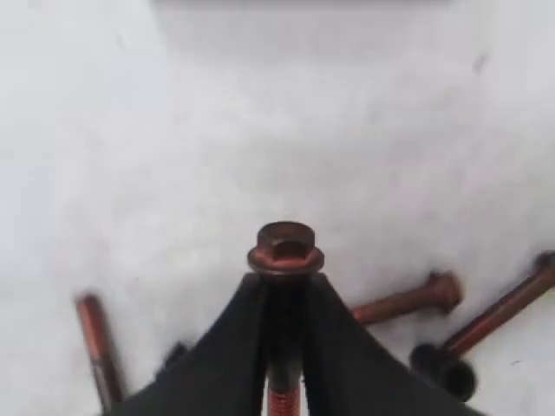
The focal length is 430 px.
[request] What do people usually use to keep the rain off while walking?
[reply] An umbrella
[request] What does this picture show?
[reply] It shows a blurry close-up of dark gripper fingers around a reddish-brown bolt, with similar pieces scattered nearby on a pale surface.
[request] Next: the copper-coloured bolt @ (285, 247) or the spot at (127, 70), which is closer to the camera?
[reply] The copper-coloured bolt @ (285, 247)
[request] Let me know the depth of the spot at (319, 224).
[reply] Around 0.211 meters
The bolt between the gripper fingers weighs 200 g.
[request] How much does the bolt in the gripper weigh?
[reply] The bolt in the gripper weighs 200 g.
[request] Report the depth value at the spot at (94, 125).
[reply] Around 0.203 meters
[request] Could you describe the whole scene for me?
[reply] A reddish-brown bolt with a flanged hex head is held between dark gripper fingers at the bottom of the view. More reddish-brown rods or bolts and a few black parts lie around it on a pale surface. The picture is rather blurry, and part of a dark object shows at the top edge.
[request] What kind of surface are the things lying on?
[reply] A plain whitish surface
